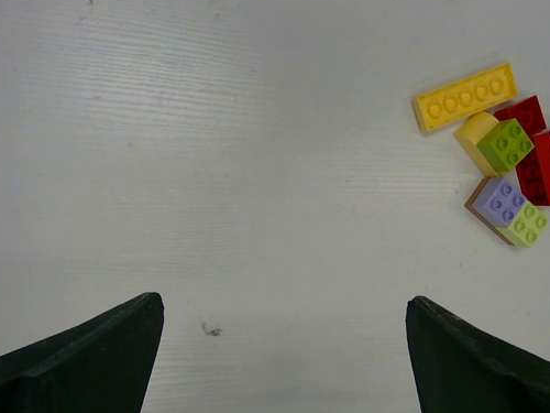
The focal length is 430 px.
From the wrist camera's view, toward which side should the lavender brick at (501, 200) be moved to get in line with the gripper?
left
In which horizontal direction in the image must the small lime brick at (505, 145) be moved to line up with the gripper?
left
